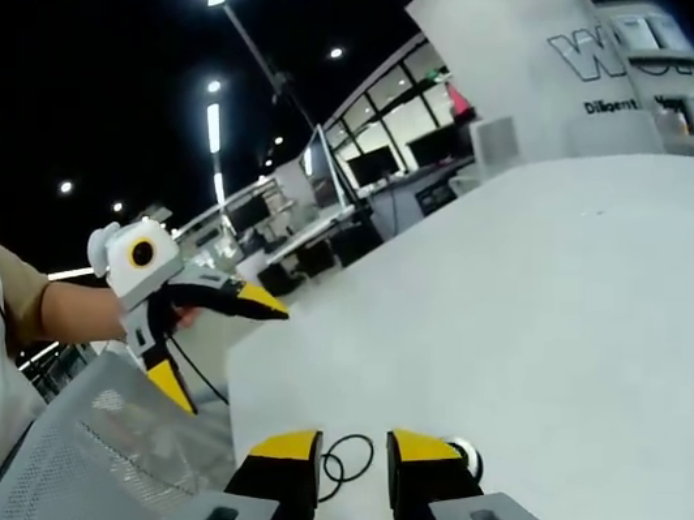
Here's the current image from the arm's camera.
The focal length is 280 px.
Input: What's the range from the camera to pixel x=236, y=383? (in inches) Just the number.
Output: 14.5
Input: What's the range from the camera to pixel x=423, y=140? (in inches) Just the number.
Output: 118.7
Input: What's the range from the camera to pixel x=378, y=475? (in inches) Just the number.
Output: 5.7
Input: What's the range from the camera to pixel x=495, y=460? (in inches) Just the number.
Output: 4.5
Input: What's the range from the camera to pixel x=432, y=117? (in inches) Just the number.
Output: 117.6
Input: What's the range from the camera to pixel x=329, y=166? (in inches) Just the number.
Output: 27.4
